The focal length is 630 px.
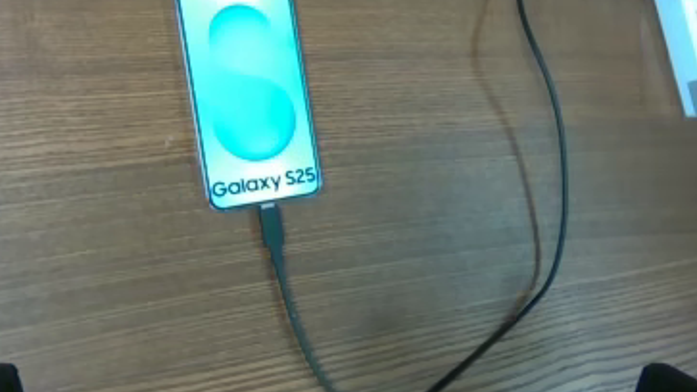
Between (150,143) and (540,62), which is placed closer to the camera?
(150,143)

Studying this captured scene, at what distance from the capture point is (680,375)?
0.09 meters

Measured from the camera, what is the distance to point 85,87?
13.52 inches

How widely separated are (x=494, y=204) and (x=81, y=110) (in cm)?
27.7

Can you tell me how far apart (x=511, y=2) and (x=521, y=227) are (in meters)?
0.17

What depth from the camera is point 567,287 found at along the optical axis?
0.47m

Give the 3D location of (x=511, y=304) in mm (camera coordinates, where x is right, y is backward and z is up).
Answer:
(116, -447, -77)

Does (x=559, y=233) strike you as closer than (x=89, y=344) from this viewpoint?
No

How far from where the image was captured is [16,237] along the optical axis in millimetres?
328

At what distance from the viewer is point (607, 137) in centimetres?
48.6

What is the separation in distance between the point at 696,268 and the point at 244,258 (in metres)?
0.38

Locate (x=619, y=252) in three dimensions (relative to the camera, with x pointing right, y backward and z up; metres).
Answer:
(0.209, -0.487, -0.044)

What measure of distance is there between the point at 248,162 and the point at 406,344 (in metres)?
0.16

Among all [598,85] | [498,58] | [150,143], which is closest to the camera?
[150,143]

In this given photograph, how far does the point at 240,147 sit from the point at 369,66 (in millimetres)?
105

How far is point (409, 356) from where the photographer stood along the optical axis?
41.5cm

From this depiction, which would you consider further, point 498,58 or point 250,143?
point 498,58

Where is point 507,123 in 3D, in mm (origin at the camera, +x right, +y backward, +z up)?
(115, -451, 52)

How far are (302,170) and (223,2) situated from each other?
11.1 centimetres

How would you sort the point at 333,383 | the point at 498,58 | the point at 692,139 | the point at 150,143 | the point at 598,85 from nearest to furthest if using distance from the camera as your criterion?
the point at 150,143 < the point at 333,383 < the point at 498,58 < the point at 598,85 < the point at 692,139

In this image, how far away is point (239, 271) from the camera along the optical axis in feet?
1.22

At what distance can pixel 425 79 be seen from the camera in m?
0.43

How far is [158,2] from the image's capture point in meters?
0.36
